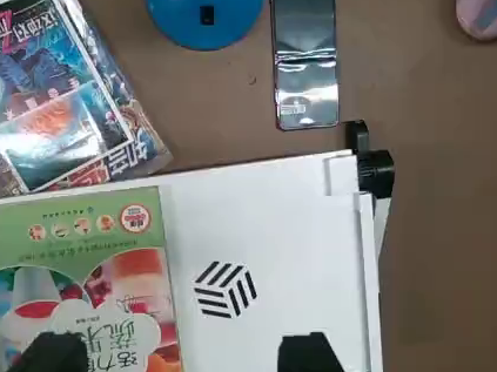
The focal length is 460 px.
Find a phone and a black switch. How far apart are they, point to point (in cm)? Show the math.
Phone: pixel (304, 25), depth ≈ 53.0 cm
Black switch: pixel (205, 11), depth ≈ 49.6 cm
Offset in the image plane ≈ 11.6 cm
Depth offset = 53.0 - 49.6 = 3.4 cm
Total distance = √(offset in the image plane² + depth offset²) = √(11.6² + 3.4²) = 12.1 cm
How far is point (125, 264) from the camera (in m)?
0.450
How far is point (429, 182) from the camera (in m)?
0.575
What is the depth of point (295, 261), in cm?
47.2
